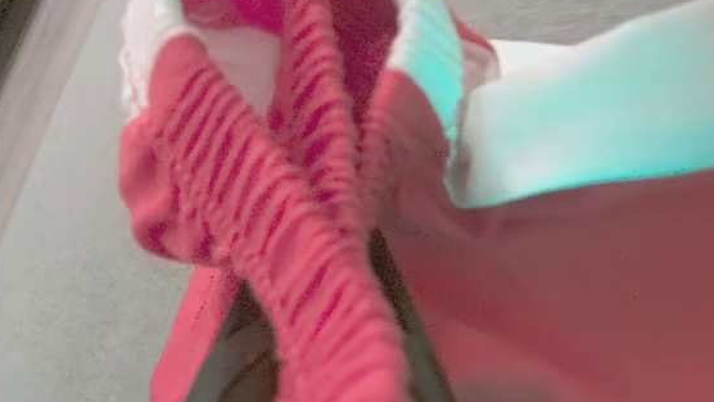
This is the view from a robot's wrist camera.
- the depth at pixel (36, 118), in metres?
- around 1.624 metres
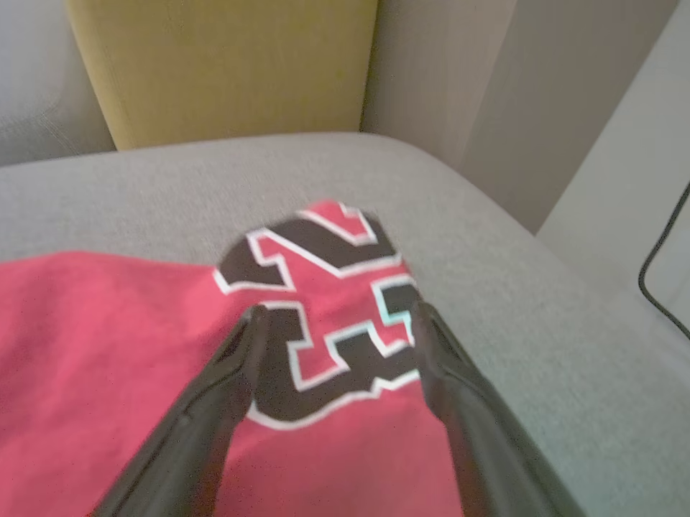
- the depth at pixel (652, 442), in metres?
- around 0.144 metres
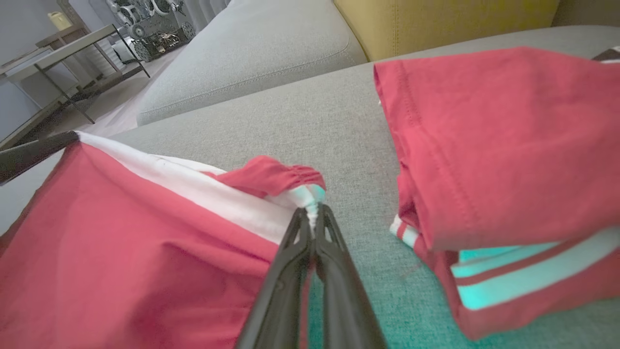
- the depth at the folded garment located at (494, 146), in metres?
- around 0.101 metres
